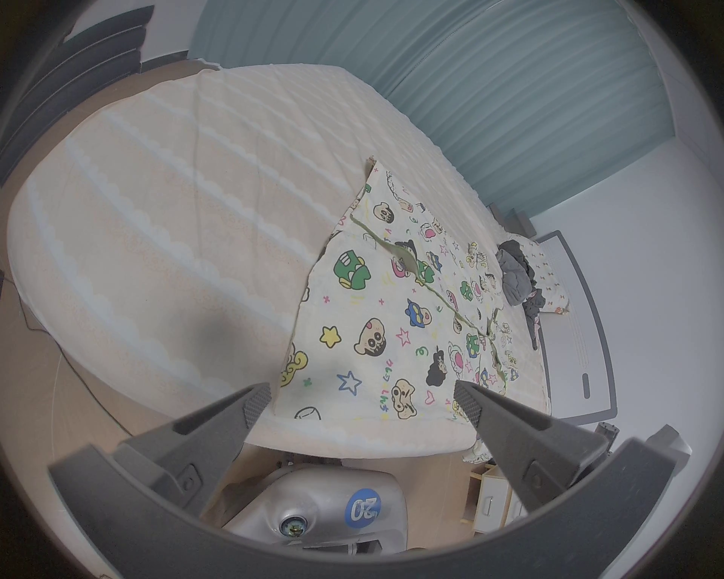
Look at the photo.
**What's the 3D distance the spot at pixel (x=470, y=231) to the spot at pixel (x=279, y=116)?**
I'd say 69.7 centimeters.

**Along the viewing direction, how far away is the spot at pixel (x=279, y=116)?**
Approximately 27.0 centimeters.

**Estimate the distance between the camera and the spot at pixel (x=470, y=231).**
Maybe 66.4 centimeters.

